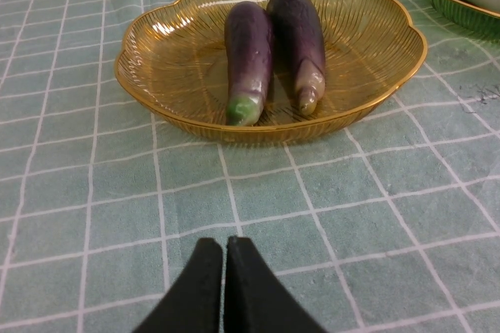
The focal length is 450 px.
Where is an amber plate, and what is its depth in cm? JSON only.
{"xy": [171, 61], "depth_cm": 42.1}
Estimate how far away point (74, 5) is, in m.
0.56
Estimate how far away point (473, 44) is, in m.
0.39
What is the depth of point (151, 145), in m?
0.34
